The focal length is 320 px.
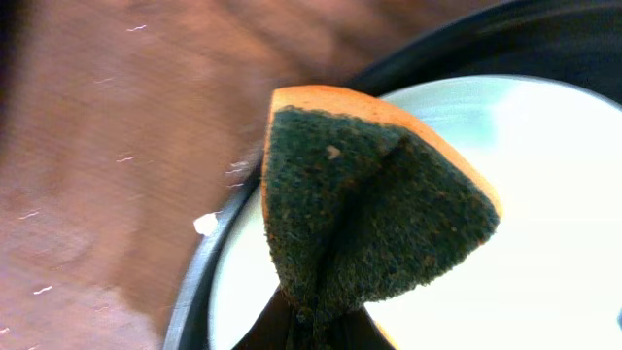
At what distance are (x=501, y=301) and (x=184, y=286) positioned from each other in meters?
0.143

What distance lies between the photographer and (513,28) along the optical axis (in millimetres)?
121

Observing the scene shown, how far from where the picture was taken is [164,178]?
0.424ft

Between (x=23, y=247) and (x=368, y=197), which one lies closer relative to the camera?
(x=368, y=197)

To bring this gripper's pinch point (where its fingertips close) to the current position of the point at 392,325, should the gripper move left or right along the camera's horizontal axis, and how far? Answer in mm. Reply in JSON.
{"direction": "right", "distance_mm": 37}

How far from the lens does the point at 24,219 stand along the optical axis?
0.428 feet

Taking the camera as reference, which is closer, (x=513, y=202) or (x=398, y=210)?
(x=398, y=210)

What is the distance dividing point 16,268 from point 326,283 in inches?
5.74

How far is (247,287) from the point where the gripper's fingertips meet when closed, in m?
0.053

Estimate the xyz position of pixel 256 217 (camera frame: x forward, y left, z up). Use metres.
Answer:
(0.134, 0.024, -0.018)

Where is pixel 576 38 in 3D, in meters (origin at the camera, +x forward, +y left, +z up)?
(0.123, -0.103, 0.054)

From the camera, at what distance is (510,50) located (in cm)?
12.2

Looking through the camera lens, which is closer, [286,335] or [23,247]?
[286,335]

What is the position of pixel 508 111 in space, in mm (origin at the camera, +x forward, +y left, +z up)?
(125, -78, 26)

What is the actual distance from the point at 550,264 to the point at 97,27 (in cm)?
21.3

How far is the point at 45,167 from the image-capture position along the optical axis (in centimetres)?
12.7

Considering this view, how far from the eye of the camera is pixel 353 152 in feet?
0.228

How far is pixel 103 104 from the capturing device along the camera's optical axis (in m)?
0.123

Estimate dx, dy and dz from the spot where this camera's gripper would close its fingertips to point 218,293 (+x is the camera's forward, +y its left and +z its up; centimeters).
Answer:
(4.4, 4.1, -1.8)

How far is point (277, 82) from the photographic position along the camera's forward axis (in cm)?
12.4

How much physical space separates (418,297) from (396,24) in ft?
0.375

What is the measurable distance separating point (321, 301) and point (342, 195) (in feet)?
0.080

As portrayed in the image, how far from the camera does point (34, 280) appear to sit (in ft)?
0.445

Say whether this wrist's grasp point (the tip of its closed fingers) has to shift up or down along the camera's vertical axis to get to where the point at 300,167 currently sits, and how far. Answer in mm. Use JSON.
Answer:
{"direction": "up", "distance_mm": 35}

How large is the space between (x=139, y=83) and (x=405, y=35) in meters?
0.105
